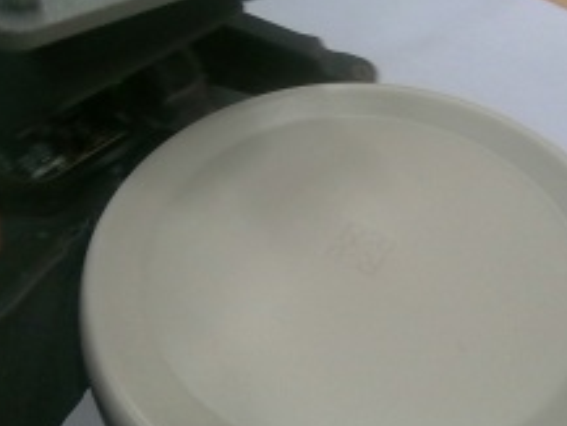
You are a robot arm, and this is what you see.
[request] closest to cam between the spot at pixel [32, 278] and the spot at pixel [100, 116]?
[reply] the spot at pixel [32, 278]
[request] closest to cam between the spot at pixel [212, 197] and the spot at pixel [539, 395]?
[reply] the spot at pixel [539, 395]
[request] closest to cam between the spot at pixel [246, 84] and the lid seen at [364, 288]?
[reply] the lid seen at [364, 288]
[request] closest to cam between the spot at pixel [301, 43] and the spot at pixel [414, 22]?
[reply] the spot at pixel [301, 43]
